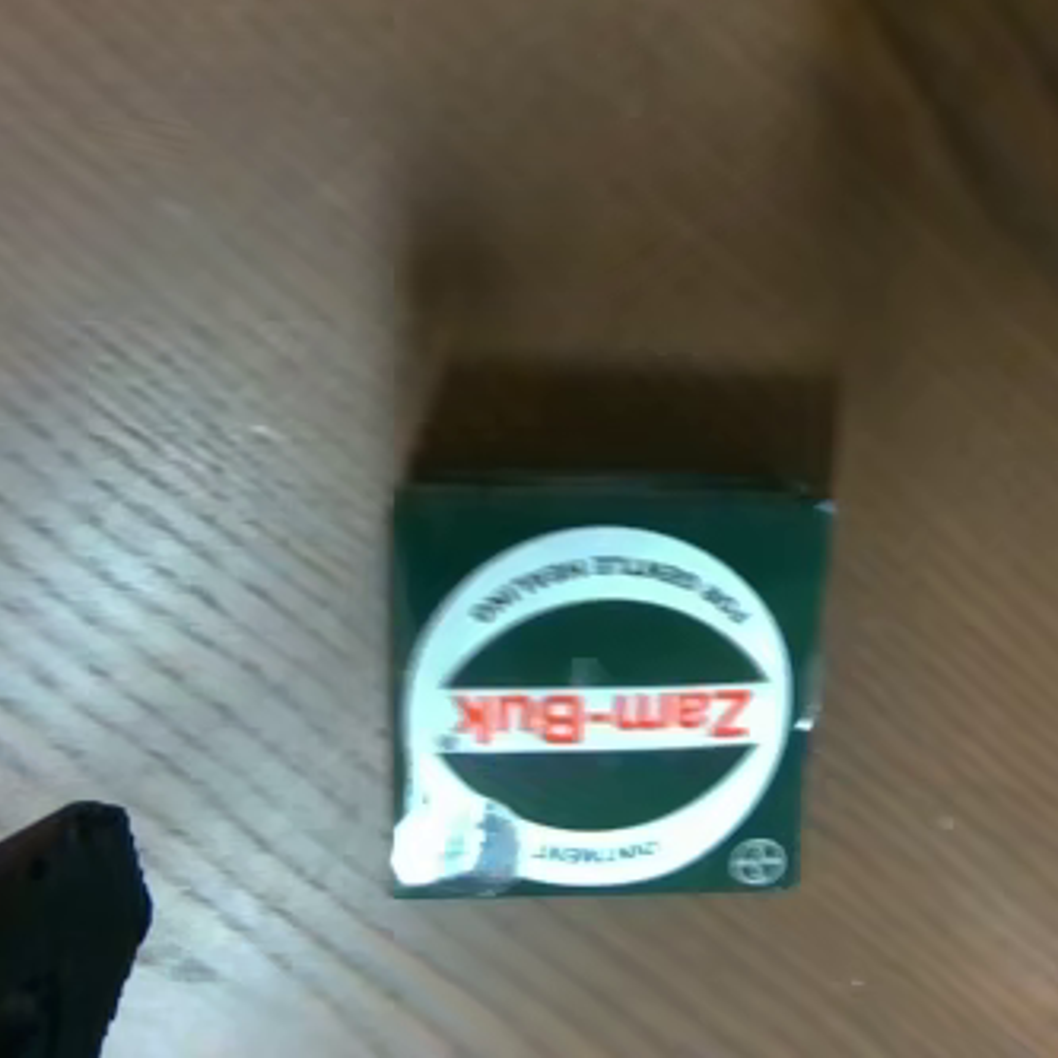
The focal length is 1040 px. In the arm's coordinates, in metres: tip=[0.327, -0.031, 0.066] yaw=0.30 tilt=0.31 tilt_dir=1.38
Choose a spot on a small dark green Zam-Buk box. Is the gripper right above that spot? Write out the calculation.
Small dark green Zam-Buk box: at (608, 598)
Going straight down, the gripper lands at: (544, 666)
Offset right in the picture ≈ 0.008 m
Offset up in the picture ≈ 0.009 m
Picture right, in the arm's axes = (cos(yaw), sin(yaw)) = (cos(0.30), sin(0.30)) = (0.955, 0.296)
Picture up, in the arm's axes = (-sin(yaw), cos(yaw)) = (-0.296, 0.955)
Move = offset right × picture right + offset up × picture up = 0.008 × (0.955, 0.296) + 0.009 × (-0.296, 0.955) = (0.005, 0.011) m
Target = tip + move = (0.327, -0.031) + (0.005, 0.011) = (0.332, -0.020) m
Length of the move = √(0.005² + 0.011²) = 0.012 m
Lined up (within 0.02 m)? 0.012 < 0.02, so yes
